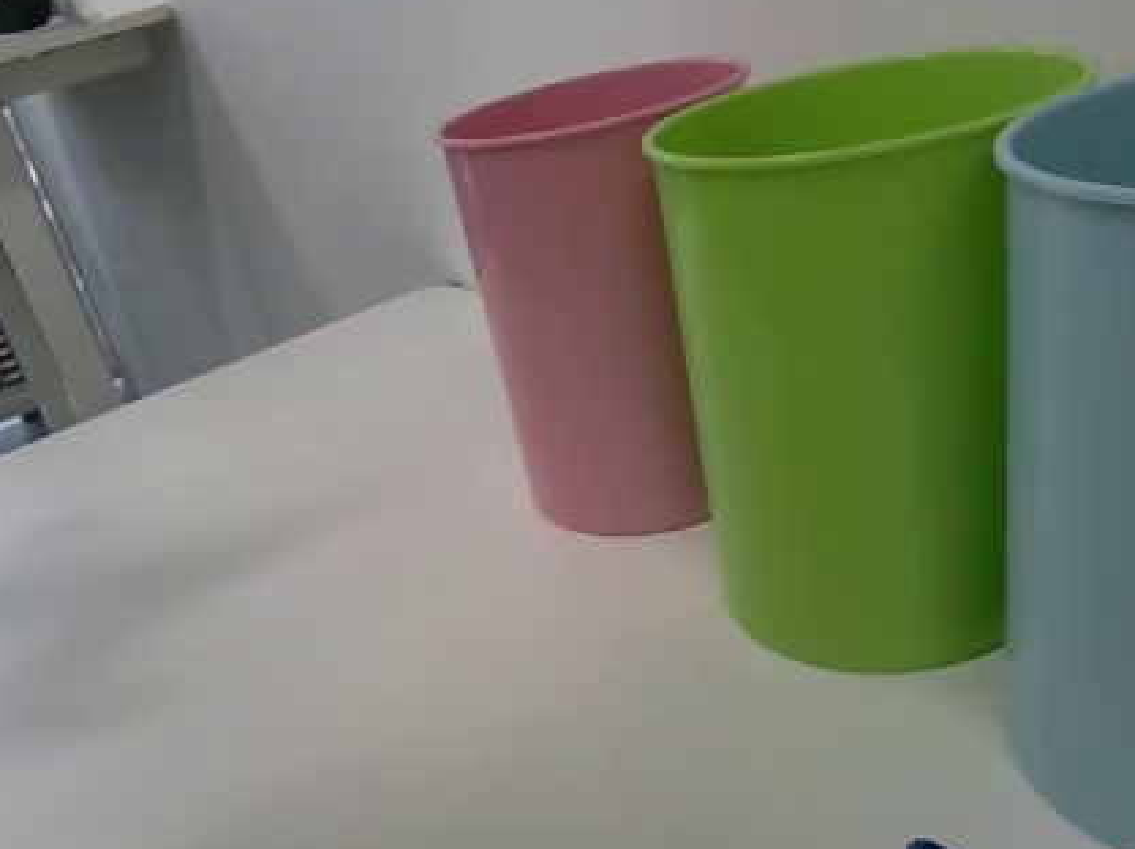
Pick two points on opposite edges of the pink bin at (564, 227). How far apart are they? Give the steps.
Real size ≈ 25.9 cm
Edge pixels: (554, 520), (596, 73)
Apparent size = √((596 - 554)² + (520 - 73)²) = 449 px
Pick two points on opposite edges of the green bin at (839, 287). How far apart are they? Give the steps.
Real size ≈ 26.7 cm
Edge pixels: (861, 63), (966, 658)
Apparent size = √((966 - 861)² + (658 - 63)²) = 604 px
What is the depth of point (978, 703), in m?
0.434
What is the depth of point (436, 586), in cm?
60.6
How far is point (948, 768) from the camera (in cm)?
40.8
